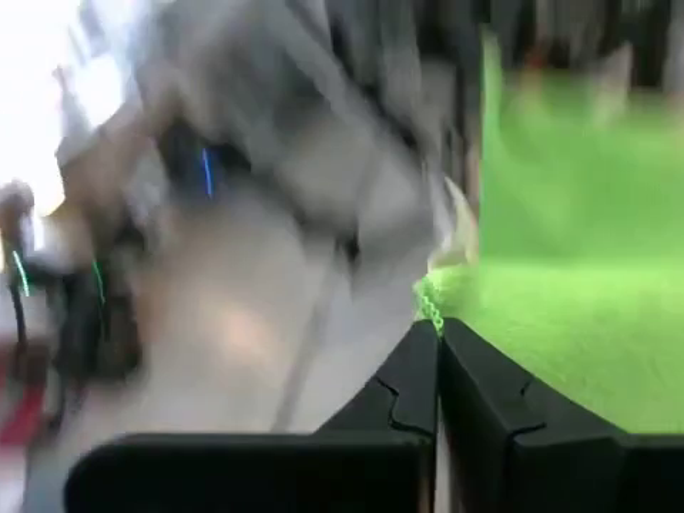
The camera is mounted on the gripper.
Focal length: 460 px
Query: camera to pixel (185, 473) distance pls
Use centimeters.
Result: About 4 cm from the camera.
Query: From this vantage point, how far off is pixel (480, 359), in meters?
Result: It's about 0.08 m away.
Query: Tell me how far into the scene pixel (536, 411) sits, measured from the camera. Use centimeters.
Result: Roughly 6 cm.
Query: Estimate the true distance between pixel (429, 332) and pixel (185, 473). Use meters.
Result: They're about 0.07 m apart.
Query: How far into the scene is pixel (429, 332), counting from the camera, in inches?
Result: Roughly 4 in.
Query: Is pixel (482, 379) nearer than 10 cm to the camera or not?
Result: yes
